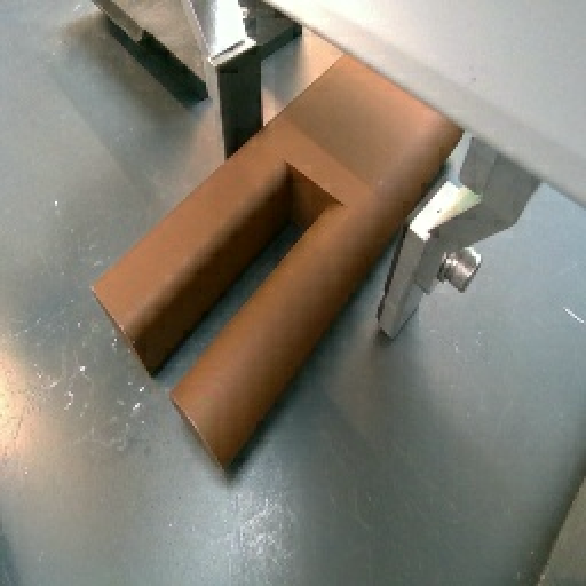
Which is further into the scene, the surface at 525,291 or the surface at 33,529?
the surface at 525,291
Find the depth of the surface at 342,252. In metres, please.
0.121 metres
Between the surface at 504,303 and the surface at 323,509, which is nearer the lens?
the surface at 323,509
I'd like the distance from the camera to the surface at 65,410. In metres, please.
0.121 metres
